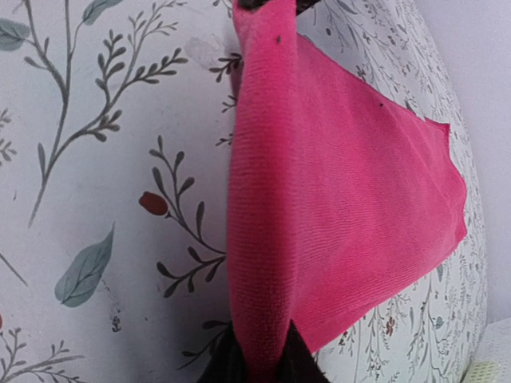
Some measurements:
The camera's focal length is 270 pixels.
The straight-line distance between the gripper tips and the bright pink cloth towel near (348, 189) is 3.3 inches.
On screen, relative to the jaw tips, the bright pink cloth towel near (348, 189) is higher.
